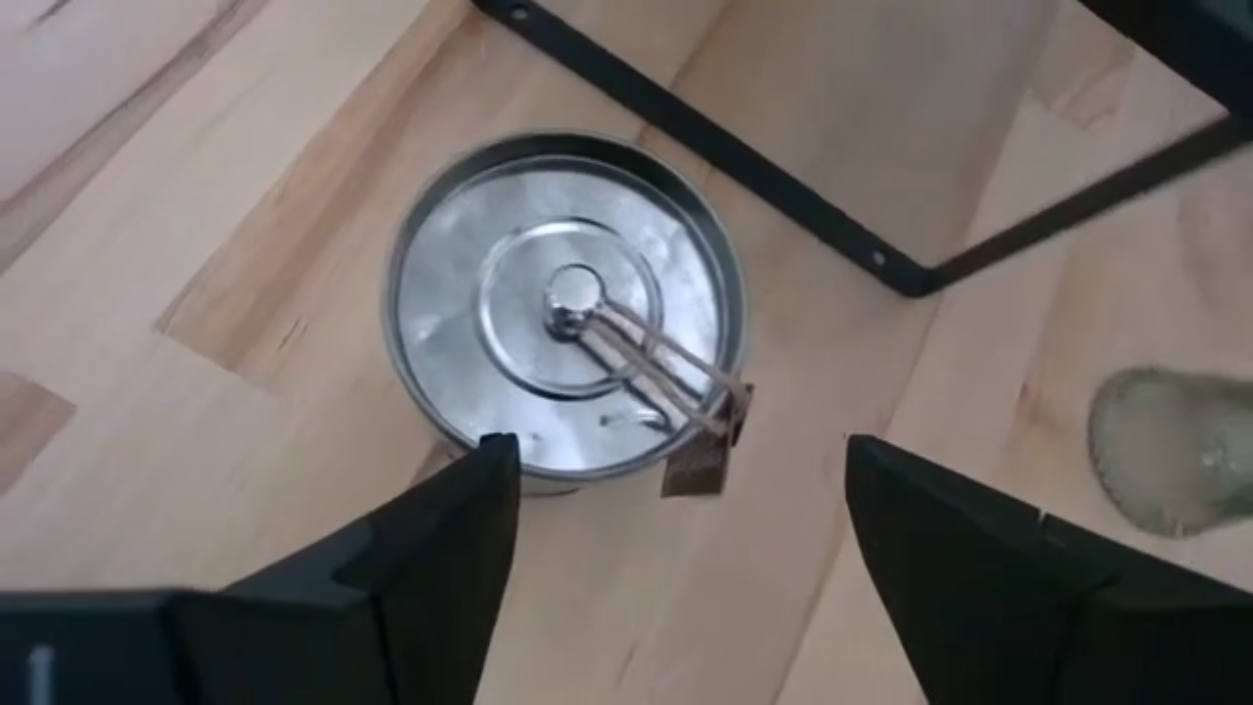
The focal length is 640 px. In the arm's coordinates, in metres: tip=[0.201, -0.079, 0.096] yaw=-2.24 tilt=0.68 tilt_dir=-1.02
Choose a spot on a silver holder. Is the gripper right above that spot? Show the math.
Silver holder: at (566, 304)
Where the gripper would land: (577, 506)
Gap right in the image ≈ -0.020 m
Gap up in the image ≈ 0.034 m
Image right, in the arm's axes = (cos(yaw), sin(yaw)) = (cos(-2.24), sin(-2.24)) = (-0.620, -0.784)
Image up, in the arm's axes = (-sin(yaw), cos(yaw)) = (0.784, -0.620)
Move = gap right * image right + gap up * image up = -0.020 * (-0.620, -0.784) + 0.034 * (0.784, -0.620) = (0.039, -0.005) m
Goal = tip + move = (0.201, -0.079) + (0.039, -0.005) = (0.240, -0.084) m
Length of the move = sqrt(0.039^2 + (-0.005)^2) = 0.039 m
Lined up (within 0.02 m)? 0.039 >= 0.02, so no
